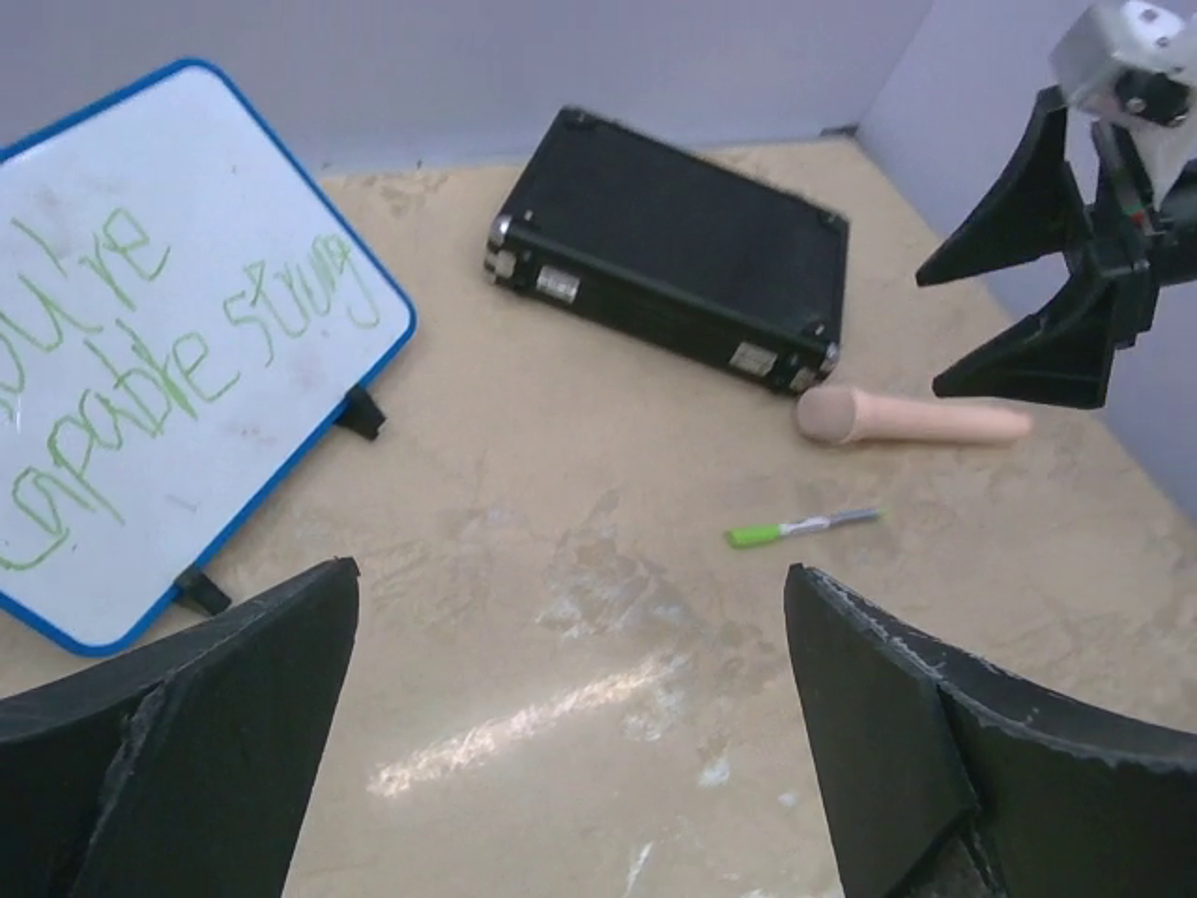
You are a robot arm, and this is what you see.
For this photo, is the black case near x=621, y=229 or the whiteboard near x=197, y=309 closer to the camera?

whiteboard

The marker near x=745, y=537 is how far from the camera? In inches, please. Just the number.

21.0

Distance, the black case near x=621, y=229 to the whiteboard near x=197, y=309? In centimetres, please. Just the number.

32.2

